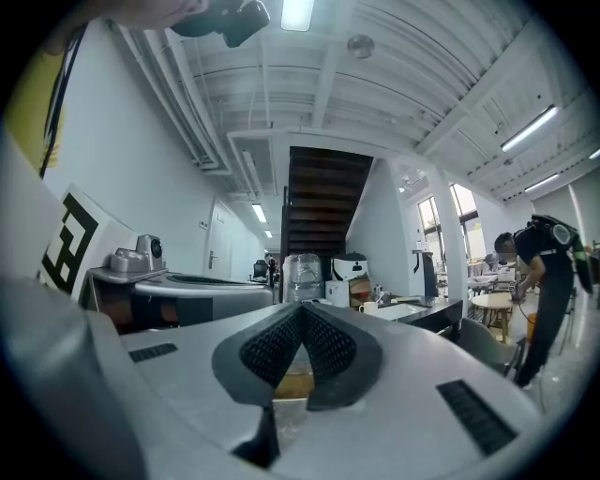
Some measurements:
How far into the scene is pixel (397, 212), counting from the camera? 1.64 meters.
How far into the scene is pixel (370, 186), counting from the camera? 2.23 meters.
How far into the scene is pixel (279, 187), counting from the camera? 2.66 meters.
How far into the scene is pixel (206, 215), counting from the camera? 2.10 meters.
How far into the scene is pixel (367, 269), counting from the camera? 2.15 meters.
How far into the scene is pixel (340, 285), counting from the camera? 1.71 meters.
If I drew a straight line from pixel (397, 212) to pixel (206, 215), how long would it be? About 2.87 meters, straight-line.
